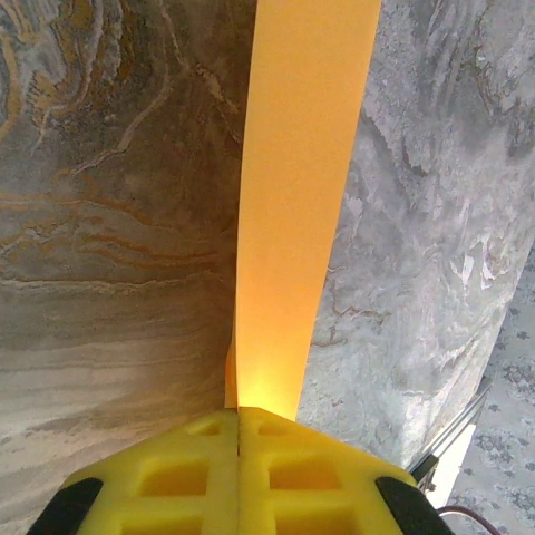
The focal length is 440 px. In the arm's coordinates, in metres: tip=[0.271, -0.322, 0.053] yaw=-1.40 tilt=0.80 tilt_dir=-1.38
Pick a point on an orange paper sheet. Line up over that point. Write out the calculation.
Orange paper sheet: pixel (311, 45)
Going straight down, the gripper lands at: (133, 357)
Error right in the picture: about 0.061 m
Error up in the picture: about 0.076 m
Picture right, in the arm's axes = (cos(yaw), sin(yaw)) = (cos(-1.40), sin(-1.40)) = (0.170, -0.985)
Picture up, in the arm's axes = (-sin(yaw), cos(yaw)) = (0.985, 0.170)
Move = error right * picture right + error up * picture up = 0.061 * (0.170, -0.985) + 0.076 * (0.985, 0.170) = (0.085, -0.047) m
New position = tip + move = (0.271, -0.322) + (0.085, -0.047) = (0.356, -0.369) m
Distance to move = sqrt(0.085^2 + (-0.047)^2) = 0.097 m
Lined up before the move (within 0.02 m)? 0.097 >= 0.02, so no
